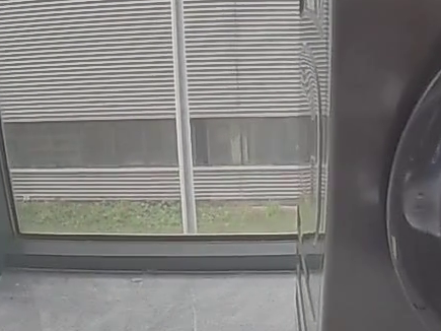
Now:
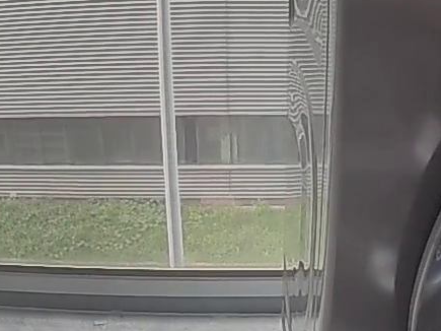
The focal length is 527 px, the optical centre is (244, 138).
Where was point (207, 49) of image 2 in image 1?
[229, 40]
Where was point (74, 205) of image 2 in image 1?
[113, 178]
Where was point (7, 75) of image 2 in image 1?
[56, 64]
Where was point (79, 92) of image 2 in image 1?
[119, 79]
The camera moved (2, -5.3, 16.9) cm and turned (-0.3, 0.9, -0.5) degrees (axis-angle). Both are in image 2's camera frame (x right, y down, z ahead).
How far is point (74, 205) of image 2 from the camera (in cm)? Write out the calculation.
In image 1: (113, 178)
Lens distortion: too large to triangulate
Depth ≈ 106.8 cm
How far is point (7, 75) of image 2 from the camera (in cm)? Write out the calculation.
In image 1: (56, 64)
Lens distortion: too large to triangulate
Depth ≈ 98.7 cm
